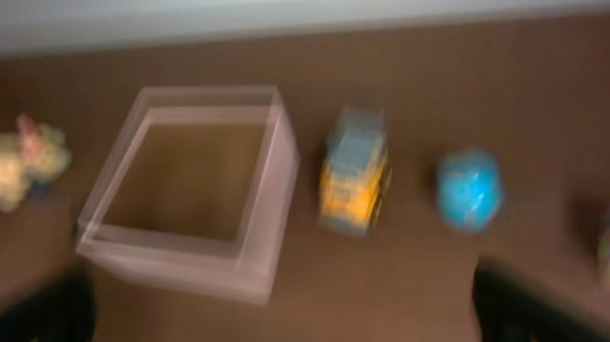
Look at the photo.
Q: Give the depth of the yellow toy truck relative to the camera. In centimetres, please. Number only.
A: 38.6
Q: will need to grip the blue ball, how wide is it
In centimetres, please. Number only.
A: 6.1
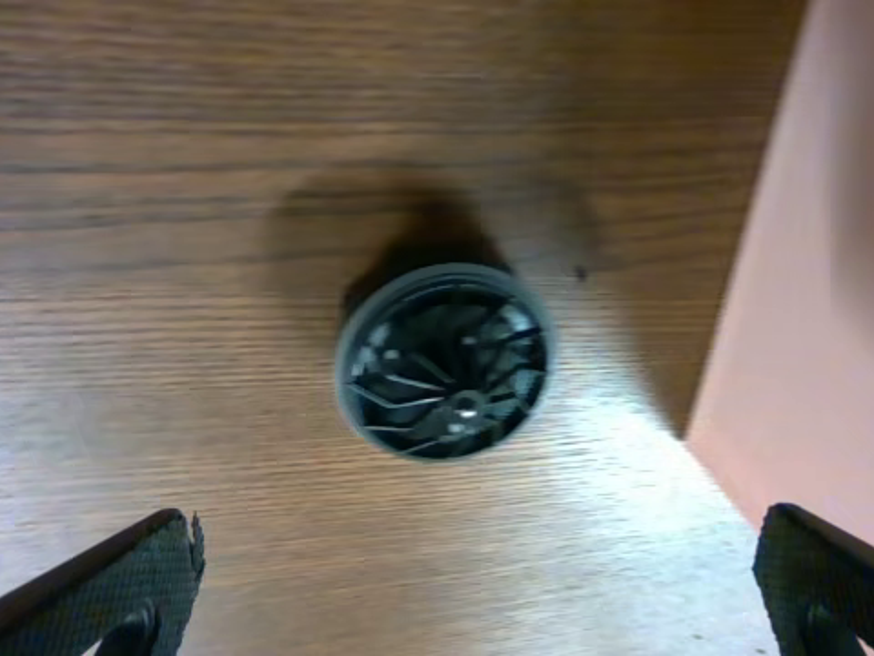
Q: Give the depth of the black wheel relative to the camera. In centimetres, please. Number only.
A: 13.6
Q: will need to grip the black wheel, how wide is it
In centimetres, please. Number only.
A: 5.1
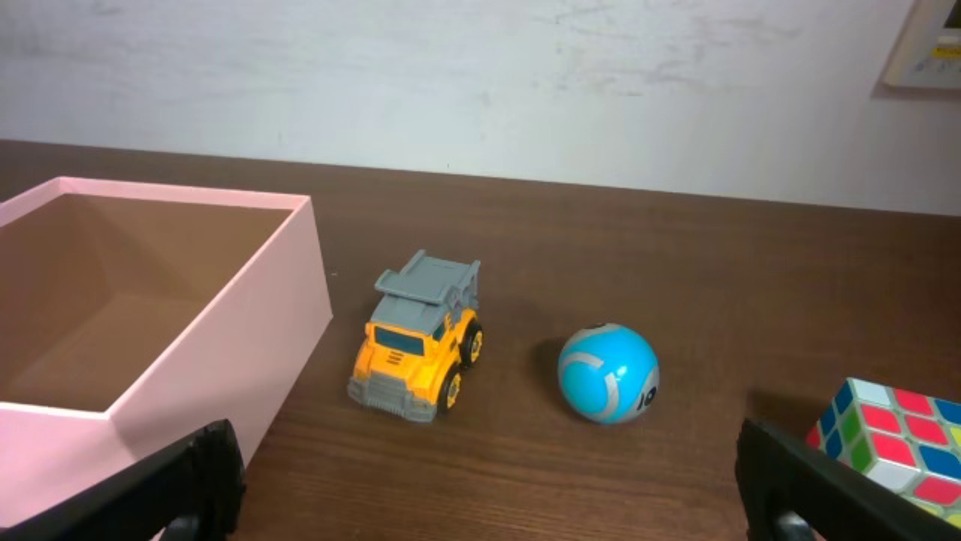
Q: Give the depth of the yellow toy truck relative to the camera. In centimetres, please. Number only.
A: 27.5
